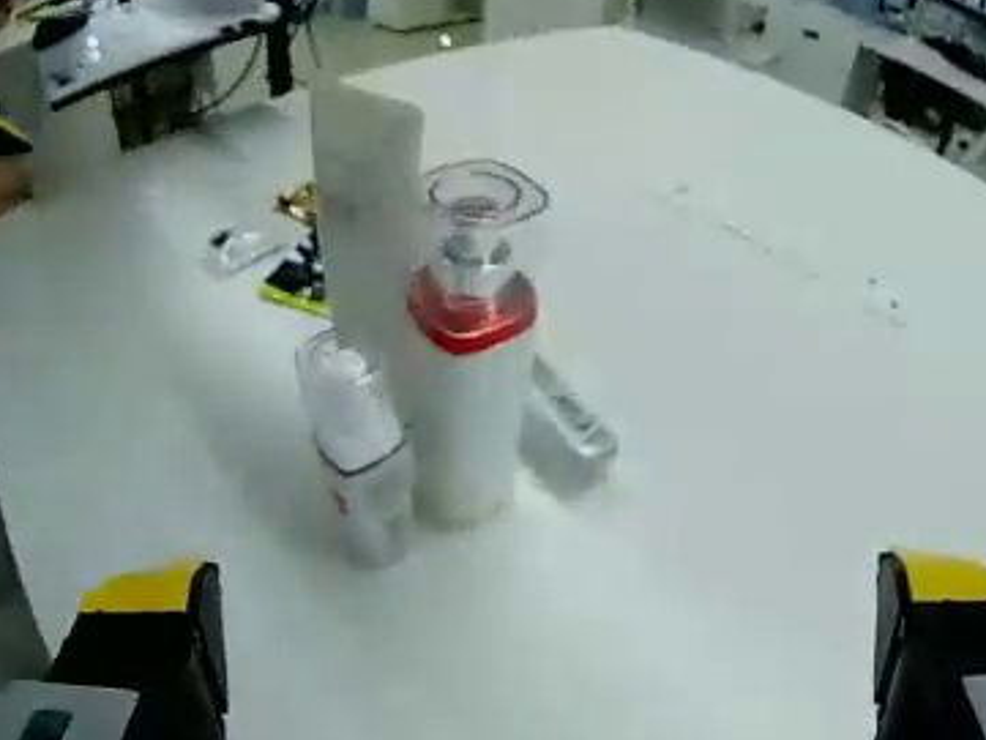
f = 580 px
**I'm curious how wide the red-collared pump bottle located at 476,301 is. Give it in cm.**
4 centimetres

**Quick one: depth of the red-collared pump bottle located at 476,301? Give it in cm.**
18 centimetres

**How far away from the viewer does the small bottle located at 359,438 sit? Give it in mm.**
183 millimetres

